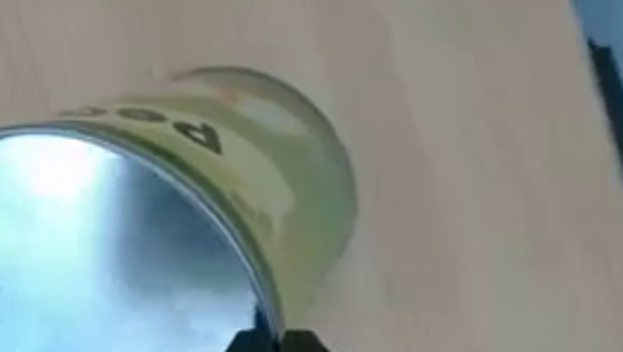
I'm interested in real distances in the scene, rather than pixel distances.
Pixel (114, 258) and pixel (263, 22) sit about 6 in from each other.
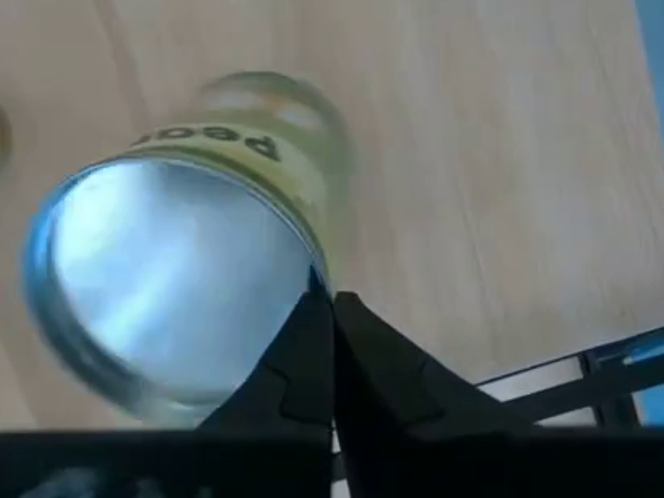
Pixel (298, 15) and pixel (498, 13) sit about 3 in from each other.
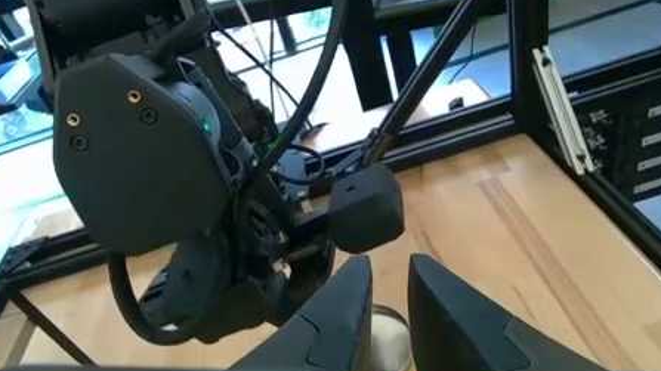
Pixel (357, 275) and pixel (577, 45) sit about 116 in from each other.
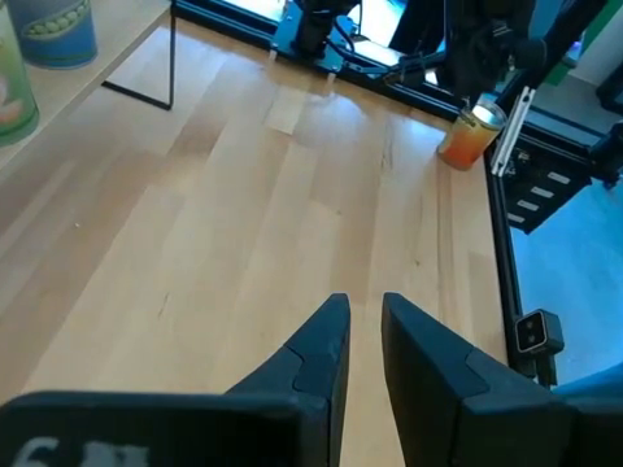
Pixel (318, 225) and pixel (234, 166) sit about 5 in from each other.
